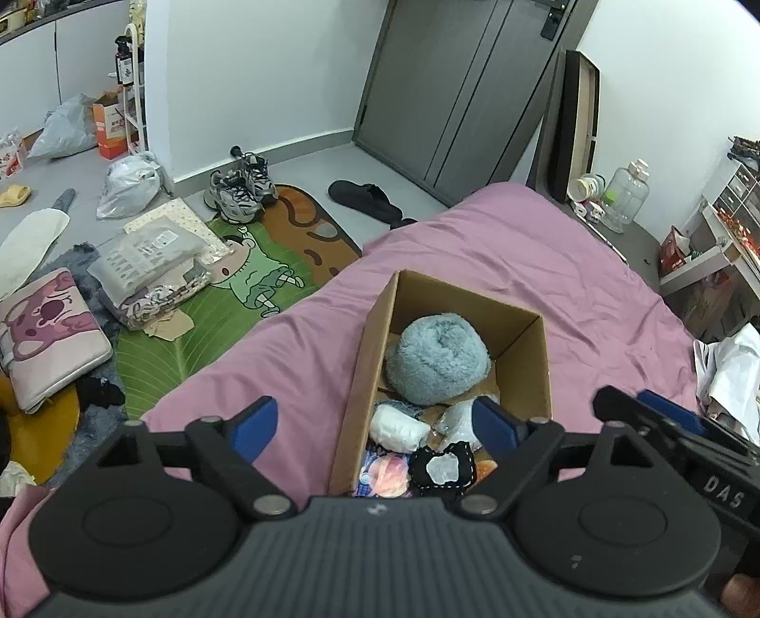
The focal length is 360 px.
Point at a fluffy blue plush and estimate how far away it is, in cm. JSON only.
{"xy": [439, 359], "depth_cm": 29.3}
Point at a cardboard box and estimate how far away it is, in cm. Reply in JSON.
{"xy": [513, 333], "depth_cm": 34.6}
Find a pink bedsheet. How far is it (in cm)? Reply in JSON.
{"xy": [508, 245], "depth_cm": 53.0}
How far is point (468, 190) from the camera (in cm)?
134.1
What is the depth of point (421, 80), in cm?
119.4
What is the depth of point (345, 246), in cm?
110.7
